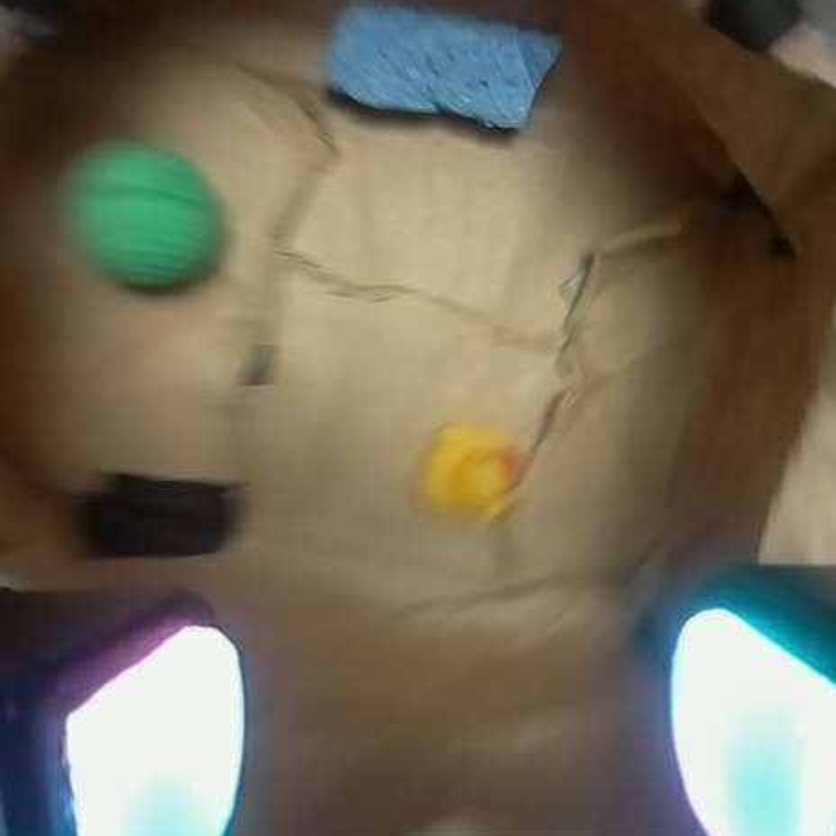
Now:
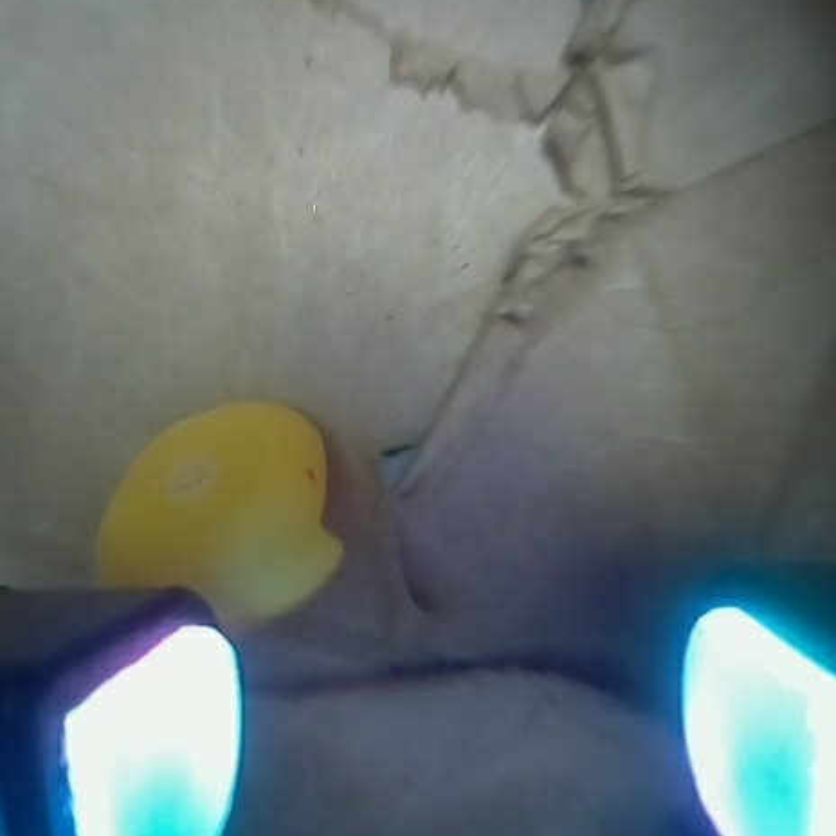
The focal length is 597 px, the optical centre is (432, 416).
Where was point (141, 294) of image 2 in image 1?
[398, 436]
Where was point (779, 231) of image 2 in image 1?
[656, 385]
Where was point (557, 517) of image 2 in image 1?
[578, 514]
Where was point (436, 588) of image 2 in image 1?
[529, 551]
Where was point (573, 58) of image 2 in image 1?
[567, 330]
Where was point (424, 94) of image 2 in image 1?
[508, 347]
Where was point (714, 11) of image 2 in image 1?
[620, 304]
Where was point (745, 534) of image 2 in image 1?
[660, 513]
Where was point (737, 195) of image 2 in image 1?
[637, 373]
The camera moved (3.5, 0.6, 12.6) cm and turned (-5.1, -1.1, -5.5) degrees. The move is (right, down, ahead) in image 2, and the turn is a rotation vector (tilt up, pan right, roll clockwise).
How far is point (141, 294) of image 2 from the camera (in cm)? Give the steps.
Same point in image 1: (398, 436)
Lens distortion: small
Without the rotation = (398, 436) rotated by (5.1, 1.1, 5.5) degrees = (410, 380)
Shift in x = 410 − 141 = 269 px
Pixels from centre = 410 − 432 = -22 px
Depth = (focal length × move right − pixels from centre × move ahead) ÷ shift = (597 × 3.5 − (-22) × 12.6) ÷ 269 = (2089.5 − (-277.2)) ÷ 269 = 2366.7 ÷ 269 = 8.8 cm
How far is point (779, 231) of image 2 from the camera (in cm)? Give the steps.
Same point in image 1: (656, 385)
Lens distortion: too large to triangulate
Estimated depth ≈ 8.6 cm
